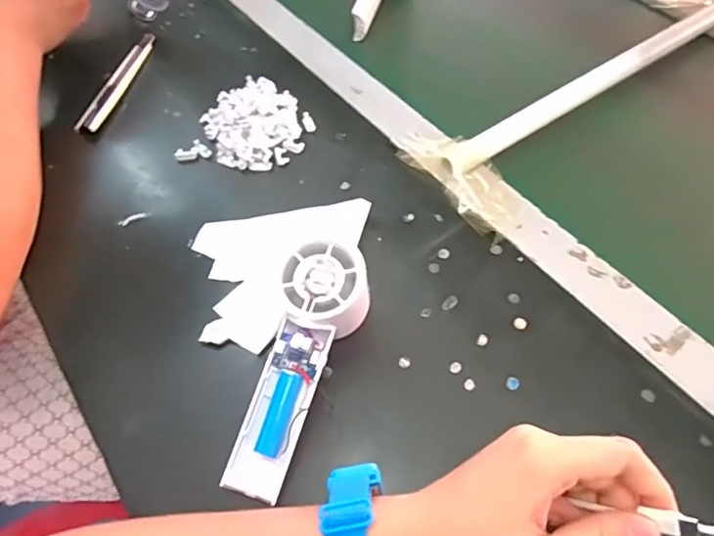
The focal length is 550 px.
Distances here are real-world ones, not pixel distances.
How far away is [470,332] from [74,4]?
18.48 inches

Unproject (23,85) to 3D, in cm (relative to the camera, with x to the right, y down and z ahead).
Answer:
(-28.4, -15.5, 46.6)

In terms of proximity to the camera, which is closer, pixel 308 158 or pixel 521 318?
pixel 521 318

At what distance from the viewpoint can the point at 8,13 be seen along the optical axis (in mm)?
456

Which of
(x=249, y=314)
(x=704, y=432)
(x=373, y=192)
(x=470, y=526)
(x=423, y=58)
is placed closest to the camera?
(x=470, y=526)

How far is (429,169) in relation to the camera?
43.8 cm

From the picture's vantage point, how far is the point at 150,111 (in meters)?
0.510

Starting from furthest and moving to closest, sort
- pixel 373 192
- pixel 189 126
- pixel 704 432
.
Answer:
pixel 189 126
pixel 373 192
pixel 704 432

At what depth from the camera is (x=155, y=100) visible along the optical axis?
1.706ft

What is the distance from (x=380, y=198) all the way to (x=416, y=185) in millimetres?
30

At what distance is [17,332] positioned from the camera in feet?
2.024

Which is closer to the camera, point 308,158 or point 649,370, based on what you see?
point 649,370

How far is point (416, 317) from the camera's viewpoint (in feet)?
1.228

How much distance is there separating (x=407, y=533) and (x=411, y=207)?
0.814 ft

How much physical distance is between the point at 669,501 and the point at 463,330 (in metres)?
0.156

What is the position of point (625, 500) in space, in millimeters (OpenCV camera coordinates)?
(123, 107, 251)

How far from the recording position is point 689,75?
54.5cm

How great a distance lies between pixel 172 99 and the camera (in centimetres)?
52.0

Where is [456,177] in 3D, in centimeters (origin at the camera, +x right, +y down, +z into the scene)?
(7.7, -7.0, 42.3)

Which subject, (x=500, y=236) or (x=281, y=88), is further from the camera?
(x=281, y=88)

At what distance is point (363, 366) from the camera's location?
0.355 metres

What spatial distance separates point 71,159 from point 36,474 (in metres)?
0.309

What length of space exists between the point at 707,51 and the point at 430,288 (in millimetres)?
396
